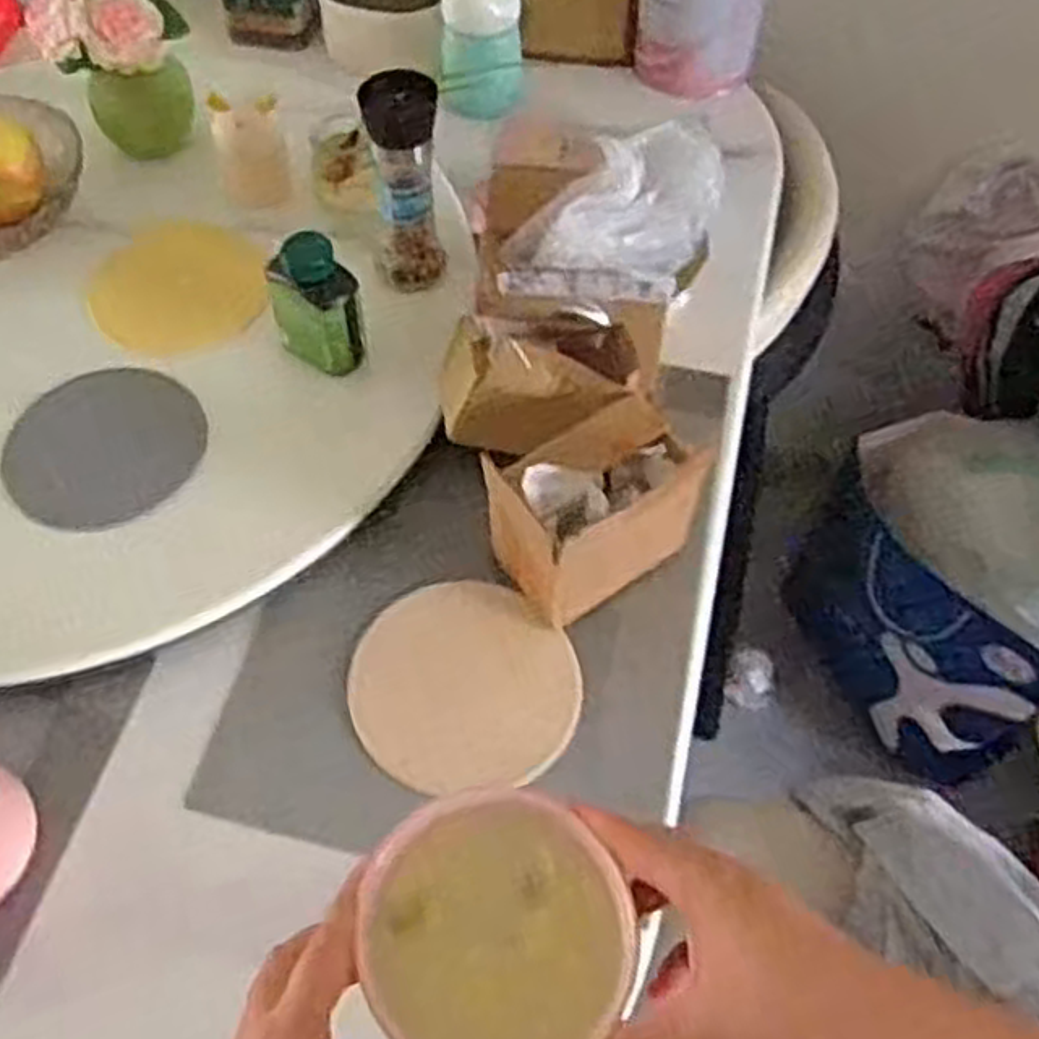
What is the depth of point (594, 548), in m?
0.722
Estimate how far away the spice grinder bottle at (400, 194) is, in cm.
88.8
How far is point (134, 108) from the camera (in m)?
0.973
